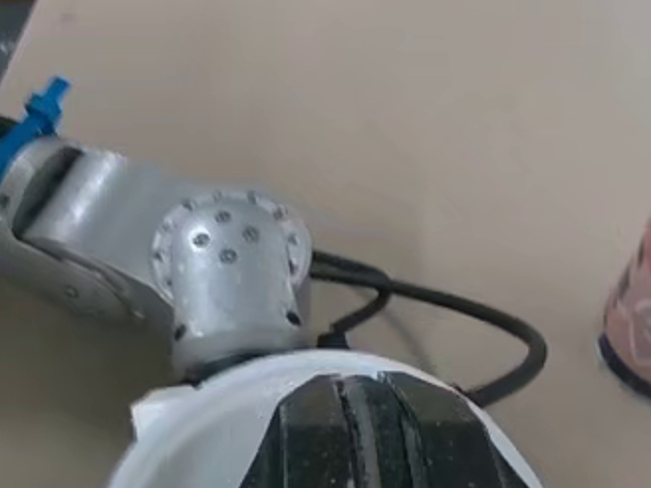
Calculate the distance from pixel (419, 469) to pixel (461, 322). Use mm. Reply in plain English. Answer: Roughly 267 mm in a straight line.
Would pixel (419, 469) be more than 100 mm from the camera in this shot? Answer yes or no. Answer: no
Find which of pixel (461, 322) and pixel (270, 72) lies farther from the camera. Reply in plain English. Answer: Pixel (270, 72) lies farther out.
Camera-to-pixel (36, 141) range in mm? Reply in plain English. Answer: Estimated at 266 mm.
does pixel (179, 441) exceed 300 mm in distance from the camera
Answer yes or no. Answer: no
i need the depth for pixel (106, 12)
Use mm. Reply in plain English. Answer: I'd say 486 mm.
